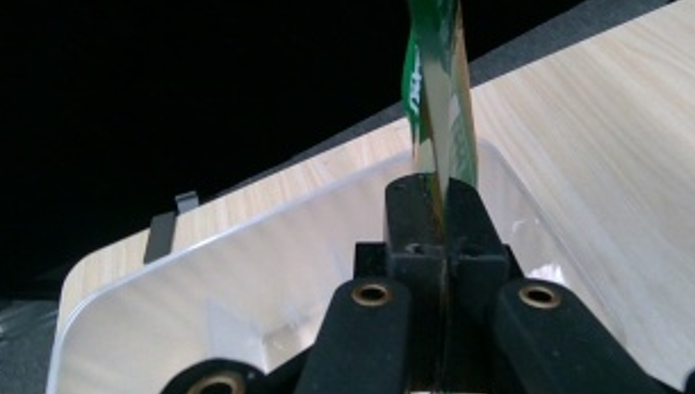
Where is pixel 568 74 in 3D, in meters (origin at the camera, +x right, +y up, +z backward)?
(0.173, 0.096, -0.373)

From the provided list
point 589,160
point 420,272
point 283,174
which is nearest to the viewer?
point 420,272

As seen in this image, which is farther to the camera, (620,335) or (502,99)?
(502,99)

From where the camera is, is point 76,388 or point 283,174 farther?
point 283,174

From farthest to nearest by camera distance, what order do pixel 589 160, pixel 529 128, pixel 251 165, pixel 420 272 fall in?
pixel 251 165, pixel 529 128, pixel 589 160, pixel 420 272

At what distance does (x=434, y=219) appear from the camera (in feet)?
0.29

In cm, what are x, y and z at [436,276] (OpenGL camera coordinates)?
(1.4, -1.3, -7.8)

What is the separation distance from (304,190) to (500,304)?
323mm

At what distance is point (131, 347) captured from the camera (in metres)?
0.28

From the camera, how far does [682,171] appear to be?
298 millimetres

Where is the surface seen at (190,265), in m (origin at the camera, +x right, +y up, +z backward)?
(-0.082, -0.035, -0.266)

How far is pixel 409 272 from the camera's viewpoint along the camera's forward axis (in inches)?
3.09

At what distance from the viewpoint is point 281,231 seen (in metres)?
0.27

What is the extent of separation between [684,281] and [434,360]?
0.814ft

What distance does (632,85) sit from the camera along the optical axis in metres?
0.35

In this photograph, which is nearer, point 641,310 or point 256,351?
point 641,310

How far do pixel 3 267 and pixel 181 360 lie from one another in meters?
0.96

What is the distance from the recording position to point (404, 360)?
0.193ft

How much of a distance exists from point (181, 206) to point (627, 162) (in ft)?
1.15

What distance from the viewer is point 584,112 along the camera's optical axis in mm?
348

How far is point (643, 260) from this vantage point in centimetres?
27.4

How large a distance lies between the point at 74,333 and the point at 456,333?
0.24 m

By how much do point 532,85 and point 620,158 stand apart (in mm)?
95
